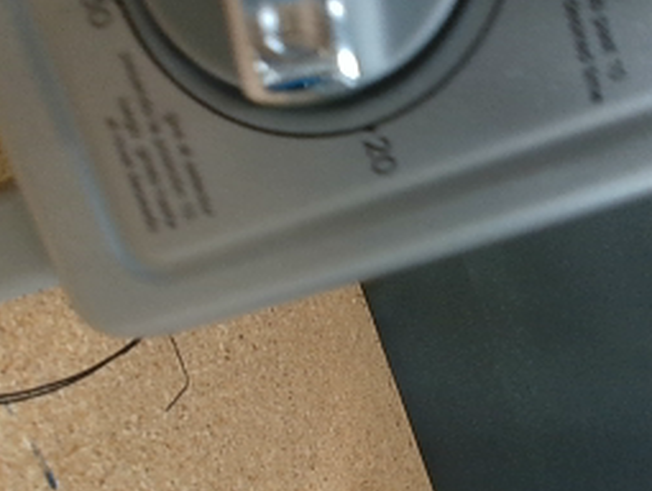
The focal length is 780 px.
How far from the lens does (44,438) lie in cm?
19.5

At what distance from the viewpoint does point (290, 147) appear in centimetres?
8.7

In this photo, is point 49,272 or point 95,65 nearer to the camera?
point 95,65

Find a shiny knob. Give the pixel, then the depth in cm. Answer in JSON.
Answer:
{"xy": [302, 11], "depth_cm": 6.4}

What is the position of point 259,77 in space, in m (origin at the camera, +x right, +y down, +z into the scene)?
(-0.006, -0.014, 0.066)

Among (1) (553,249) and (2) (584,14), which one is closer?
(2) (584,14)

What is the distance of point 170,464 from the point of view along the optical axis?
0.792 ft

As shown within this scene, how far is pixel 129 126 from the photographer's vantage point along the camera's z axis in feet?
0.29

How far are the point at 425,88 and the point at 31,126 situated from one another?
0.151 feet

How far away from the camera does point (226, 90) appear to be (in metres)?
0.09

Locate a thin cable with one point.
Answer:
(37, 392)

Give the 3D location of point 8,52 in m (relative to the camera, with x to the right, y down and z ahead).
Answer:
(-0.036, -0.022, 0.091)

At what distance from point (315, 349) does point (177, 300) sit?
0.29 m

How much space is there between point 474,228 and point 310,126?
0.071ft

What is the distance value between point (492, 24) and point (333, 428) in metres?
0.32

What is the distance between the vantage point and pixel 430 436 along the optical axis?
0.51 metres

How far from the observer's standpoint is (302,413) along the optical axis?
346 mm

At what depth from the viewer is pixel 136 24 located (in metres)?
0.09

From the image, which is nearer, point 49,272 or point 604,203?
point 604,203
